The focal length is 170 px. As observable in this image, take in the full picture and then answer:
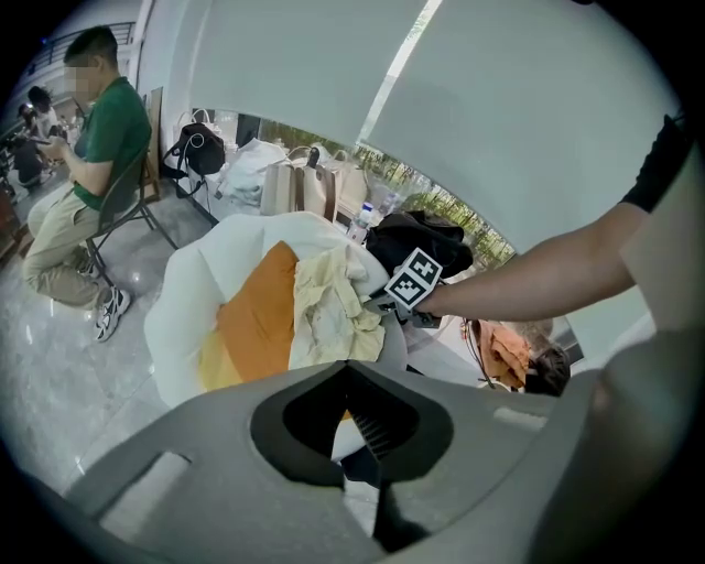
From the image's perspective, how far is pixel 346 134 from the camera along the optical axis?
521 millimetres

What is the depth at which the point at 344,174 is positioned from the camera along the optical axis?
852 millimetres

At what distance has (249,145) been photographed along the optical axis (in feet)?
1.890

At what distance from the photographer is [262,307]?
0.430 meters

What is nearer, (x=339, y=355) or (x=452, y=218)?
(x=339, y=355)

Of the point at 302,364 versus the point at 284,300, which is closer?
the point at 302,364

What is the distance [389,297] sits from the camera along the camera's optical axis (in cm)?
35.3

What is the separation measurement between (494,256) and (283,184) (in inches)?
40.31

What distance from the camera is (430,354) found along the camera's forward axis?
674 millimetres

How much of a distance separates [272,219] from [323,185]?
0.275 m

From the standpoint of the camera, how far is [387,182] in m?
0.928

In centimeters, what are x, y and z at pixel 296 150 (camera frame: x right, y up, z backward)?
(-37.4, 93.4, -99.8)

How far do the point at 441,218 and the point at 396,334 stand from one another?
43.8 cm

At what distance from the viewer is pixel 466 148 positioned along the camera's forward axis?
1.258 feet

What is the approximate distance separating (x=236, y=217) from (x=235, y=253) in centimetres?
12.2

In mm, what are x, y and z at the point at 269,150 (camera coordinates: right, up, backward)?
(-374, 611, -626)

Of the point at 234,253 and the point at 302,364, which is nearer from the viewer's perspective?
the point at 302,364
